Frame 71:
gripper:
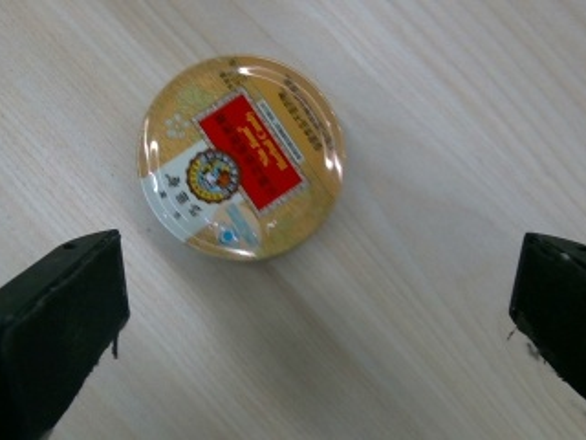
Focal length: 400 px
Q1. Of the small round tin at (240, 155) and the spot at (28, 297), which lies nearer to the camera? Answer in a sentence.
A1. Between the spot at (28, 297) and the small round tin at (240, 155), the nearer to the camera turns out to be the spot at (28, 297).

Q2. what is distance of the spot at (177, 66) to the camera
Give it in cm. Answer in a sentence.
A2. In this image, the depth of the spot at (177, 66) is roughly 15.4 cm.

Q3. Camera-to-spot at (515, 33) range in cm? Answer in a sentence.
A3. The spot at (515, 33) lies at roughly 16.8 cm from the camera.

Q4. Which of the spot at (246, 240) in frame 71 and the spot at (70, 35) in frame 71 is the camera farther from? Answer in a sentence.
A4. Of the two, the spot at (246, 240) in frame 71 and the spot at (70, 35) in frame 71, the farther is the spot at (70, 35) in frame 71.

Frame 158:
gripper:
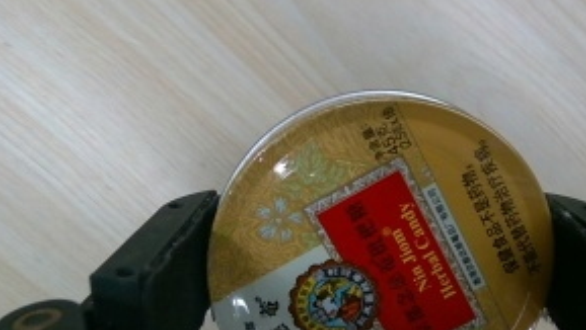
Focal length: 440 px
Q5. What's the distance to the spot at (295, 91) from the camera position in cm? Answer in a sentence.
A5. As far as I can tell, the spot at (295, 91) is 15.2 cm from the camera.

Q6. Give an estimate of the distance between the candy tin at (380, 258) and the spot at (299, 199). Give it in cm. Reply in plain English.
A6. Straight-line distance, the candy tin at (380, 258) to the spot at (299, 199): 1.7 cm.

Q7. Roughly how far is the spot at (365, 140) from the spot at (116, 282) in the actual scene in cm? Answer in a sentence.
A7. In the real scene, the spot at (365, 140) and the spot at (116, 282) are separated by 4.2 cm, point to point.

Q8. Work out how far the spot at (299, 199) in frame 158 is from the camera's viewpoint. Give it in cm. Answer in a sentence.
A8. The camera is separated from the spot at (299, 199) in frame 158 by 7.2 cm.

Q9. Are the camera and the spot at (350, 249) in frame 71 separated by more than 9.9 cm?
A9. yes

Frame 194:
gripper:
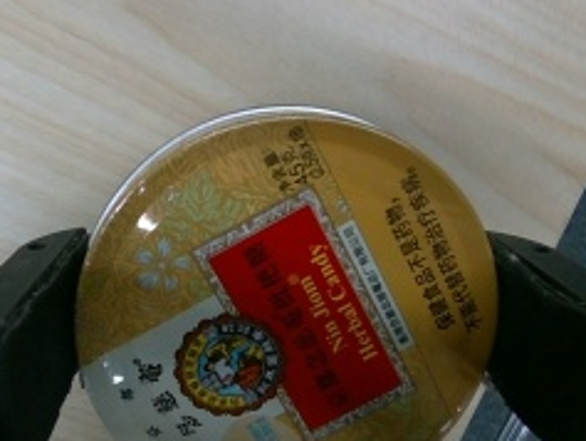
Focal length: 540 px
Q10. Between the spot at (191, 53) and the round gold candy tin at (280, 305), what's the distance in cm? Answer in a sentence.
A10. The vector from the spot at (191, 53) to the round gold candy tin at (280, 305) has a length of 6.2 cm.

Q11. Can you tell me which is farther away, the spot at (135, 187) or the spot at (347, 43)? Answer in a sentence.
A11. Of the two, the spot at (135, 187) and the spot at (347, 43), the farther is the spot at (347, 43).

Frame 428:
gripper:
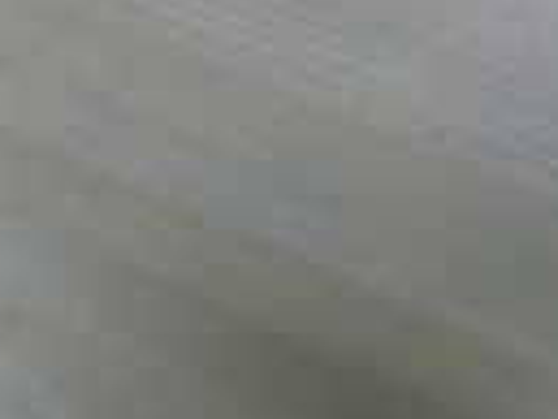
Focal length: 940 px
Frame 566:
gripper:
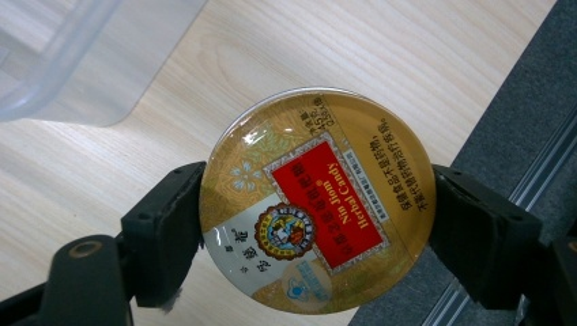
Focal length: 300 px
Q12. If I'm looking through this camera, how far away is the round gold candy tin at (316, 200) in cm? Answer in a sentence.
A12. The round gold candy tin at (316, 200) lies at roughly 7.4 cm from the camera.

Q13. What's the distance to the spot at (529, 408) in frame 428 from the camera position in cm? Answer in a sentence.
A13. The estimated depth of the spot at (529, 408) in frame 428 from the camera is 15.0 cm.

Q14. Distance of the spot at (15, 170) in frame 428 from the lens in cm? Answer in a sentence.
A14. The camera sees the spot at (15, 170) in frame 428 at a depth of 15.6 cm.

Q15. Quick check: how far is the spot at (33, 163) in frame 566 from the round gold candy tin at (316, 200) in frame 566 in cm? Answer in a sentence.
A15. The real-world distance between the spot at (33, 163) in frame 566 and the round gold candy tin at (316, 200) in frame 566 is approximately 24.9 cm.

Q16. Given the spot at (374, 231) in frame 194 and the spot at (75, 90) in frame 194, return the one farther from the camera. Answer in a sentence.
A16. As for the spot at (374, 231) in frame 194 and the spot at (75, 90) in frame 194, the farther away is the spot at (75, 90) in frame 194.

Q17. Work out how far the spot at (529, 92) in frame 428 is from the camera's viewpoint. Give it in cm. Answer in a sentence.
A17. The camera's distance to the spot at (529, 92) in frame 428 comes out to 15.7 cm.

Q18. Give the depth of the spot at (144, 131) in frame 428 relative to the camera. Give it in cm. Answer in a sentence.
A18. The spot at (144, 131) in frame 428 is at a depth of 15.7 cm.

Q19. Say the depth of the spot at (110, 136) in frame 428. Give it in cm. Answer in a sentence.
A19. In camera coordinates, the spot at (110, 136) in frame 428 has a depth of 15.7 cm.

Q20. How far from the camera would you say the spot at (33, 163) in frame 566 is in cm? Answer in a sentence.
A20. As far as I can tell, the spot at (33, 163) in frame 566 is 22.2 cm from the camera.

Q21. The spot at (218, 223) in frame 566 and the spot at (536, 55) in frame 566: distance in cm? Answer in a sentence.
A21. Measured point to point, the spot at (218, 223) in frame 566 and the spot at (536, 55) in frame 566 are 117.4 cm apart.

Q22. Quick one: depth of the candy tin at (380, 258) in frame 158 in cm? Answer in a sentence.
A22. Looking through the camera, the candy tin at (380, 258) in frame 158 is about 7.3 cm away.

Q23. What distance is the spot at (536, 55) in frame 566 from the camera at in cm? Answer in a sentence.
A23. The estimated depth of the spot at (536, 55) in frame 566 from the camera is 89.0 cm.

